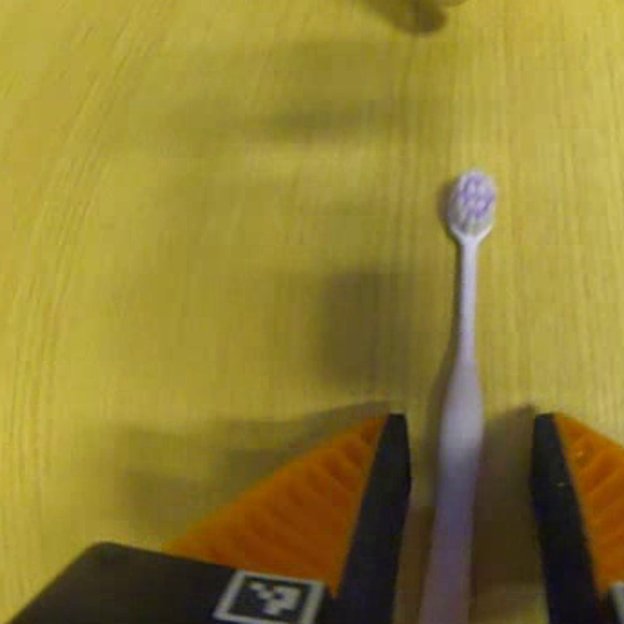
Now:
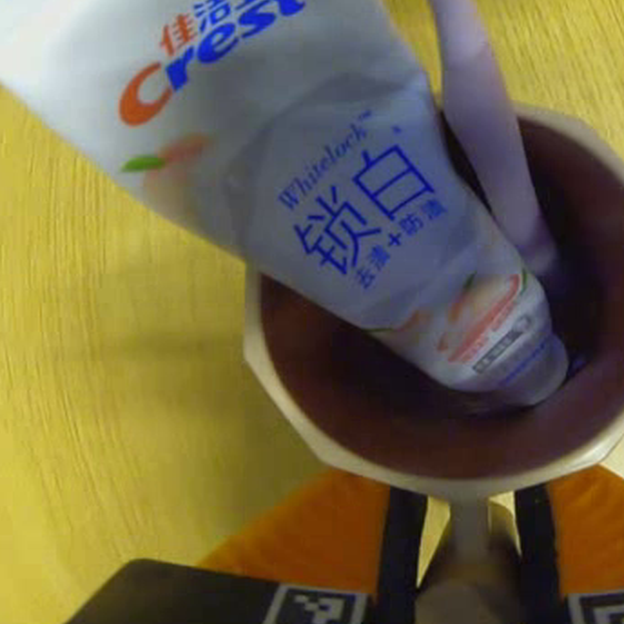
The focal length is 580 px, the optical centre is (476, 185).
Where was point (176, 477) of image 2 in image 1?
[203, 20]
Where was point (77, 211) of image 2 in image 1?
out of view
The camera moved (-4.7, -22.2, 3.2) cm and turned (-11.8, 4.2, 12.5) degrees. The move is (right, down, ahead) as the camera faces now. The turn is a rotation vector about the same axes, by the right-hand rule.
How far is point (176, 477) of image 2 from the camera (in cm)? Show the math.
In image 1: (203, 20)
Lens distortion: too large to triangulate
Depth by eye ≈ 17.0 cm
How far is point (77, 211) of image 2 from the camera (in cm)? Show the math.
In image 1: out of view, so can't triangulate
Depth by eye ≈ 20.5 cm
